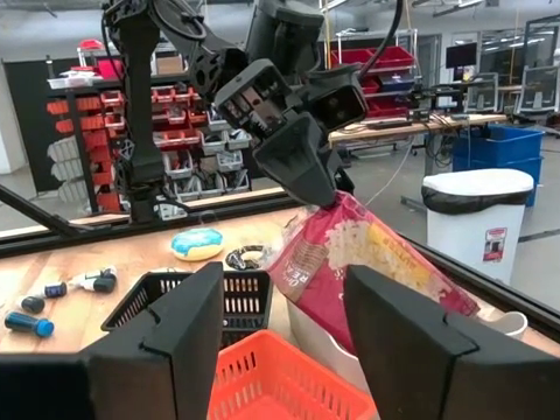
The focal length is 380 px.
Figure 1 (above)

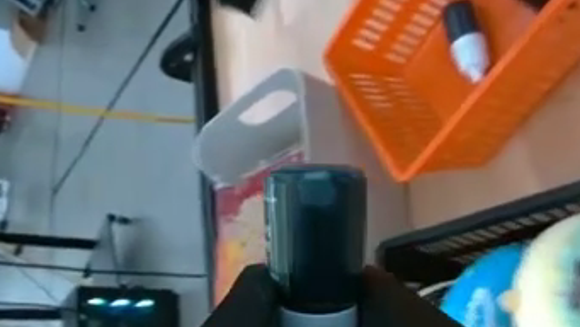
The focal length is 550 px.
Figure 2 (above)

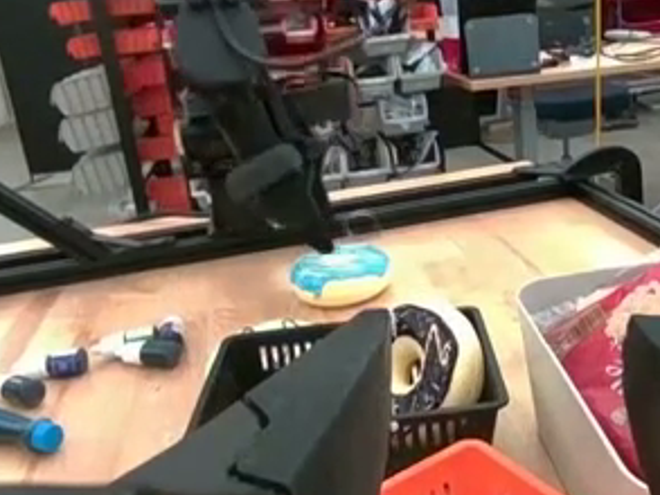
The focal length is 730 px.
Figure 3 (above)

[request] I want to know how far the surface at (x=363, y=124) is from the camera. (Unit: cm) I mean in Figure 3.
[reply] Close to 230.8 cm.
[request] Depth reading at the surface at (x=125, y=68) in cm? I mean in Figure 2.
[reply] About 376.7 cm from the camera.
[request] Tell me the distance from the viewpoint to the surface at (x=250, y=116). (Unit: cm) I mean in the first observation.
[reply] 31.3 cm from the camera.
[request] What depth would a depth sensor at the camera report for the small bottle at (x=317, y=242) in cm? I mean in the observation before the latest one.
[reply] I'd say 9.8 cm.
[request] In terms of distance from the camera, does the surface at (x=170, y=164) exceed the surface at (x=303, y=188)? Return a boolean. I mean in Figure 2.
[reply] true
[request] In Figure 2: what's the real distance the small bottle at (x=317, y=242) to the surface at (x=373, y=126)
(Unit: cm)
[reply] Looks like 20.6 cm.
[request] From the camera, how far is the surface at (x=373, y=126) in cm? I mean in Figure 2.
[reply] Maybe 29.8 cm.
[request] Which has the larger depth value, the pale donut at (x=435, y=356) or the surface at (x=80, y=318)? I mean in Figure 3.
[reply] The surface at (x=80, y=318) is the more distant one.
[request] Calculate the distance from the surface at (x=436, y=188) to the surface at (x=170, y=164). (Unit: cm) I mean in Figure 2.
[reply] Somewhere around 264.7 cm.
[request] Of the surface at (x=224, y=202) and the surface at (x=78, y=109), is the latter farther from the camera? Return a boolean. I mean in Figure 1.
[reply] true
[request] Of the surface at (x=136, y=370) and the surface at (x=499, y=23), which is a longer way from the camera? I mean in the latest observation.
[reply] I'd go with the surface at (x=499, y=23).
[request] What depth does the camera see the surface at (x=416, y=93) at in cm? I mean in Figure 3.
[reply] 223.8 cm, roughly.
